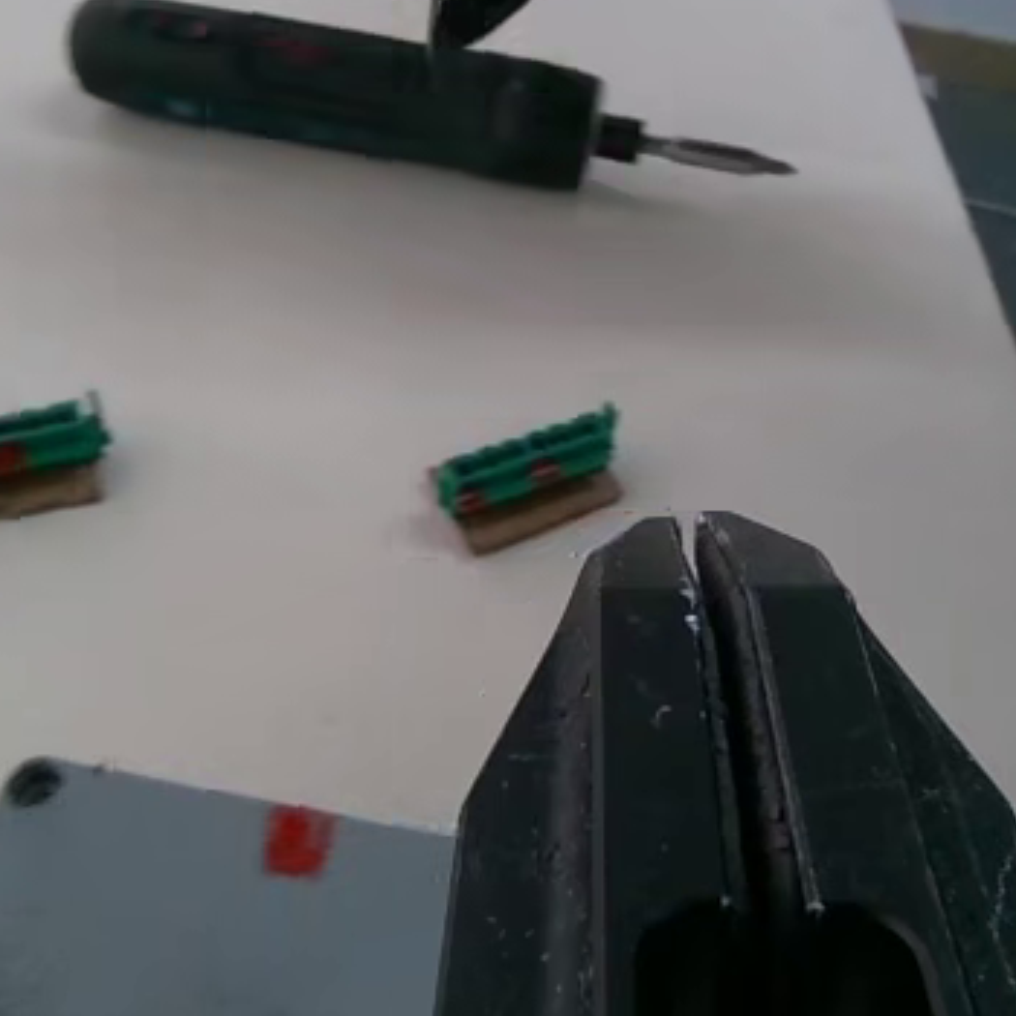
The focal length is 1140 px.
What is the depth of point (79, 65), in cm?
35.8
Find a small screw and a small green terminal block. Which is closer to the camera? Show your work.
Small screw: at (33, 782), depth ≈ 15.8 cm
Small green terminal block: at (567, 451), depth ≈ 27.2 cm
Compare the depths: 15.8 < 27.2
Closer to the camera: small screw
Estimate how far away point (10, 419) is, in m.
0.251
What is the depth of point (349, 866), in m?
0.152
